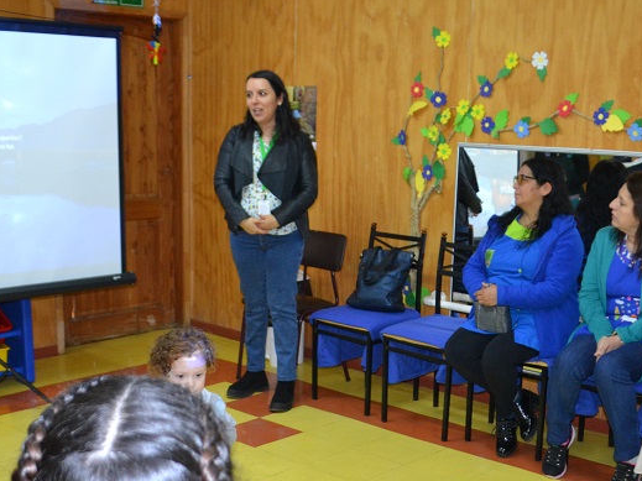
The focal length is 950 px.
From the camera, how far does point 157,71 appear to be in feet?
22.0

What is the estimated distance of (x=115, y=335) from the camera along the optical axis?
21.9 feet

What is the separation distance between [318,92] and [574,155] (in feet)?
6.18

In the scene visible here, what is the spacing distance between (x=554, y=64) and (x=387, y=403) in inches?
77.1

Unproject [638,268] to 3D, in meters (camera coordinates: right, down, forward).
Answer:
(1.36, 0.12, 4.01)

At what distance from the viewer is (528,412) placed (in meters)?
4.55

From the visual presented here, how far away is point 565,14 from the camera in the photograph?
4753 mm

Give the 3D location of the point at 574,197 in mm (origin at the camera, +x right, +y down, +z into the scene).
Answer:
(1267, -216, 4712)

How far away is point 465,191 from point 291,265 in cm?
104

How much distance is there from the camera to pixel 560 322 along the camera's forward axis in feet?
14.2

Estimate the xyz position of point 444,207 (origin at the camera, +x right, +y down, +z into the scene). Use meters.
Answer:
(0.70, -0.19, 5.34)

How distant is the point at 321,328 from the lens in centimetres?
507

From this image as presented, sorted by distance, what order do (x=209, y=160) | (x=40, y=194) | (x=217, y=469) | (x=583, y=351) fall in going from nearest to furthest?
(x=217, y=469) → (x=583, y=351) → (x=40, y=194) → (x=209, y=160)

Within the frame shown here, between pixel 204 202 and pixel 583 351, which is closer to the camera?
pixel 583 351

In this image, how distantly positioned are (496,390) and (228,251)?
2750 millimetres

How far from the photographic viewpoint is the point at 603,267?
13.5 feet

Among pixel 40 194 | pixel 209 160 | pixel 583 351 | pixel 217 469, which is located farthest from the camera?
pixel 209 160

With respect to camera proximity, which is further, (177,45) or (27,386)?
(177,45)

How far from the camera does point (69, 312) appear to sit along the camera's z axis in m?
6.39

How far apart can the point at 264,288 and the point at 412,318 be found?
82 centimetres

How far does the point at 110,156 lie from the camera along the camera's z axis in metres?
5.19

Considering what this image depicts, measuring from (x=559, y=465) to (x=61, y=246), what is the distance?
108 inches

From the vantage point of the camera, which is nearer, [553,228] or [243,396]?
[553,228]
